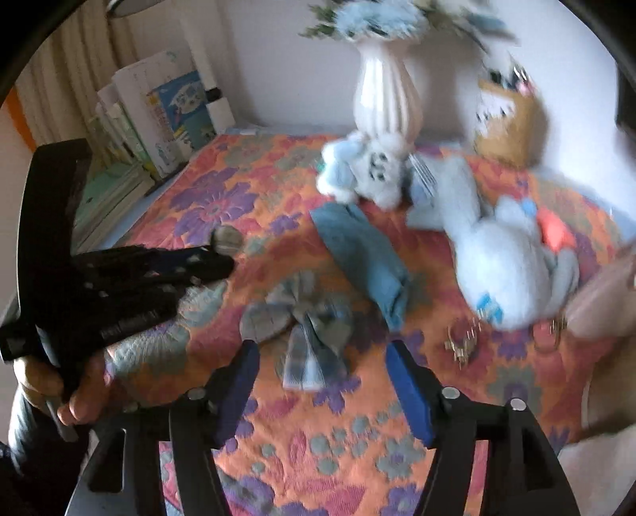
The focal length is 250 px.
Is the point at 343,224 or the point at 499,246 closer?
the point at 499,246

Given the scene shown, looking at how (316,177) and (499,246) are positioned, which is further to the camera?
(316,177)

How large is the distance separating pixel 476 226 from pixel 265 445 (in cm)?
17.6

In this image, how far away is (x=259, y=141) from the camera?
1.240 feet

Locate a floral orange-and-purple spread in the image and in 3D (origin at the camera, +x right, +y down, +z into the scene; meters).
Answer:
(357,448), at (0.020, 0.089, 0.108)

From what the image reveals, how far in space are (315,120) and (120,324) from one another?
47.5 cm

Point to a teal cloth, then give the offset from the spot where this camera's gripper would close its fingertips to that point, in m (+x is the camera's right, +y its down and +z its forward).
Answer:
[363,253], offset (0.027, -0.056, 0.033)

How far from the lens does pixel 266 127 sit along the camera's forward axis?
1.426ft

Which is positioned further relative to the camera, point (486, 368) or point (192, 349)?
point (192, 349)

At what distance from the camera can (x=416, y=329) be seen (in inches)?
5.68

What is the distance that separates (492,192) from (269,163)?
29.6 cm

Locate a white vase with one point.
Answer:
[387, 100]

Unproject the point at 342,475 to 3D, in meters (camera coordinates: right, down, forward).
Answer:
(0.011, 0.102, 0.100)

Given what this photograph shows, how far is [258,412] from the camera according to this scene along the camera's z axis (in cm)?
12.8

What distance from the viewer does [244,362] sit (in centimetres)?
9.4

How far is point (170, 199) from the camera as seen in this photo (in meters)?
0.326

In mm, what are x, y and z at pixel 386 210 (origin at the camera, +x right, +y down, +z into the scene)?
(61, -66, 215)

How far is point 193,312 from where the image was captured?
18.3 cm

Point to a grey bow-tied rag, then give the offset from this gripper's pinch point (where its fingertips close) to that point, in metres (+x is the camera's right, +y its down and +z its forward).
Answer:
[306,328], offset (-0.009, -0.010, 0.011)

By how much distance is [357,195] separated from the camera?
219 mm

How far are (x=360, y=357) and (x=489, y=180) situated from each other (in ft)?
0.848
